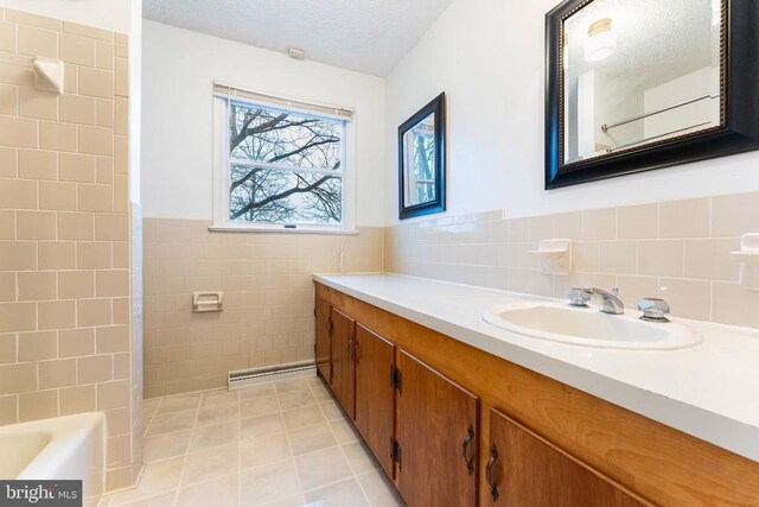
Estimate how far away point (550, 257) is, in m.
1.224
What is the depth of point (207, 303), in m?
2.211
